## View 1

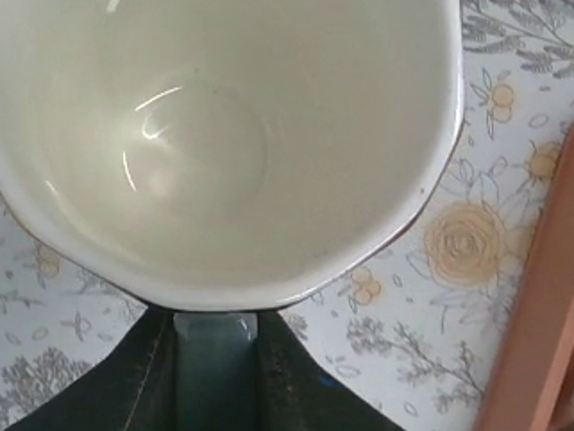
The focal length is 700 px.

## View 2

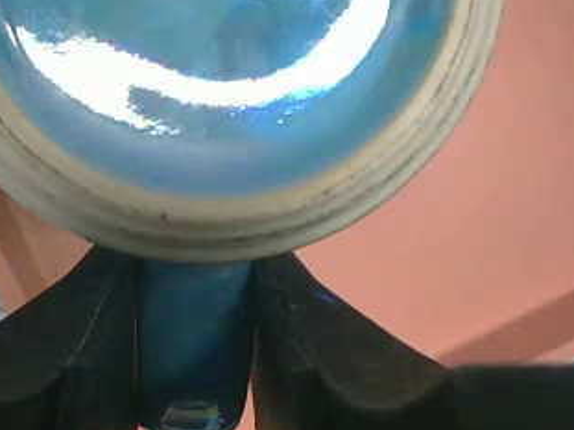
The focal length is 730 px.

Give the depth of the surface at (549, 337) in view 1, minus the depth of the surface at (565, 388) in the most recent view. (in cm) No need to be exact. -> 28
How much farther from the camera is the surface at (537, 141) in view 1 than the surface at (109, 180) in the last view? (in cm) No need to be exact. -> 25
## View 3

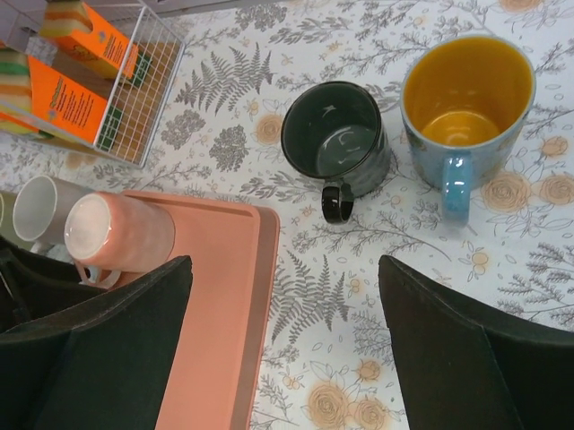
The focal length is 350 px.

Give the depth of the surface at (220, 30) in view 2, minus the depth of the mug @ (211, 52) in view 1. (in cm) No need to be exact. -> -5
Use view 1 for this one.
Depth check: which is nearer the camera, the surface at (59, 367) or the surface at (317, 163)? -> surface at (317, 163)
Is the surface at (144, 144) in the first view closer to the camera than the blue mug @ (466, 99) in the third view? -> yes
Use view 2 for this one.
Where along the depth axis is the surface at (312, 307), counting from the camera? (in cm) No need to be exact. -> 10
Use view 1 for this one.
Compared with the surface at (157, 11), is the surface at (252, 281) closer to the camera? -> yes
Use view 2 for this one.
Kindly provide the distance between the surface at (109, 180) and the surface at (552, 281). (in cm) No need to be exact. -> 24
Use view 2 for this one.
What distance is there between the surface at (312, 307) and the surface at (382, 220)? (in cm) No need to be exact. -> 17
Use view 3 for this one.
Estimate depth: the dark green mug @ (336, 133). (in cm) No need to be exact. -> 38
